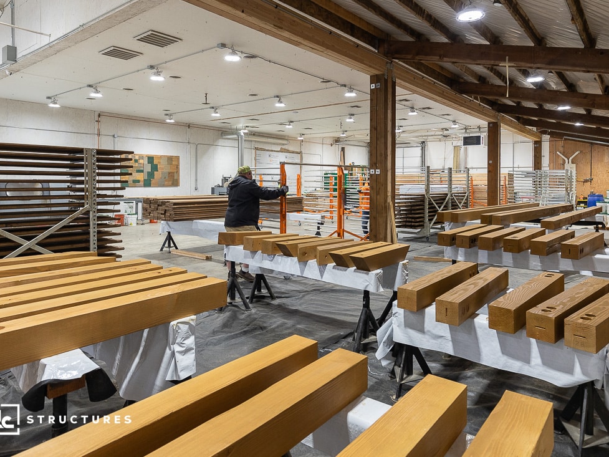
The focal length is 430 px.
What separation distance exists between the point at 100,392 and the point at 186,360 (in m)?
0.48

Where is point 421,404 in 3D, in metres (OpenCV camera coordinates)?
(0.28, 0.43, 1.04)

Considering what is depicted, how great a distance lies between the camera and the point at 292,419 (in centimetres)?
95

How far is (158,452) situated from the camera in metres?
0.80

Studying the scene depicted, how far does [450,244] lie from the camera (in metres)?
3.98

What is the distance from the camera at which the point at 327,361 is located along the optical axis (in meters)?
1.22

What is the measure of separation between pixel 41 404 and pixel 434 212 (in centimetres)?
1205

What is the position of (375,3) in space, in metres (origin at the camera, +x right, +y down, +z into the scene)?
(1.09, -3.45, 6.55)

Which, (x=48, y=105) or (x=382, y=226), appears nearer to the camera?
(x=382, y=226)

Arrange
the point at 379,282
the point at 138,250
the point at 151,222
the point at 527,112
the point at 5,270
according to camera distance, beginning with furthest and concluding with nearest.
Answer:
the point at 151,222
the point at 527,112
the point at 138,250
the point at 379,282
the point at 5,270

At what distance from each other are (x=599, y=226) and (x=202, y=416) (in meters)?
16.1

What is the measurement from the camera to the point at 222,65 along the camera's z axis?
9054 millimetres

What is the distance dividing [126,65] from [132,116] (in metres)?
6.97

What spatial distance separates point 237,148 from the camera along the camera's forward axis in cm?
1934

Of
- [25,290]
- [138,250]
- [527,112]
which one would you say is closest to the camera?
[25,290]

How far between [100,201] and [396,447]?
4.61 meters

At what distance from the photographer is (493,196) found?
44.1 ft

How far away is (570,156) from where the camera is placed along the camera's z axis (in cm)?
2093

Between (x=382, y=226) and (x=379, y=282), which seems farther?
(x=382, y=226)

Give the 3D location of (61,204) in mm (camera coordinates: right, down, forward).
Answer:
(-2488, -242, 4351)

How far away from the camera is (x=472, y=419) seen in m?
2.74

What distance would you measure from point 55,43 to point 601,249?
817cm

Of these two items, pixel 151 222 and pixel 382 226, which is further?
pixel 151 222
